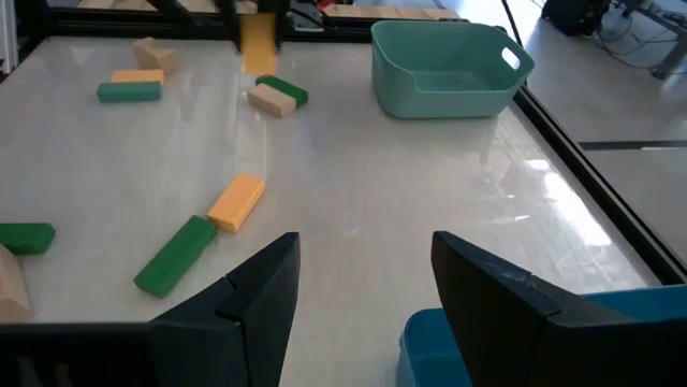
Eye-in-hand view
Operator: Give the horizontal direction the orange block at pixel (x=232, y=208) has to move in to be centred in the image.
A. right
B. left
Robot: A. right
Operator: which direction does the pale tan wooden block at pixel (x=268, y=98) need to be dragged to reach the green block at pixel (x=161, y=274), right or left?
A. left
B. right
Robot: A. left
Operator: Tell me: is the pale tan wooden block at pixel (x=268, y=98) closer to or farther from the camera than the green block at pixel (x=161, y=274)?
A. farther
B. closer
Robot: A. farther
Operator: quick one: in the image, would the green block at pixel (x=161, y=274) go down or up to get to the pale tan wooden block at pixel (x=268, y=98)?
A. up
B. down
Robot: A. up
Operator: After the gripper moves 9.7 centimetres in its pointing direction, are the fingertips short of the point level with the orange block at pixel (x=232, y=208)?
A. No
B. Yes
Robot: B. Yes
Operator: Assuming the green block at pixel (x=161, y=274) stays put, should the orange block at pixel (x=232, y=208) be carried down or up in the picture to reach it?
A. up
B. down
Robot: B. down
